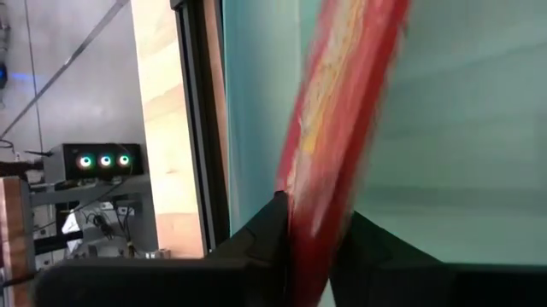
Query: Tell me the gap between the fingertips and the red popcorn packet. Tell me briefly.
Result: I'd put it at 51 mm.
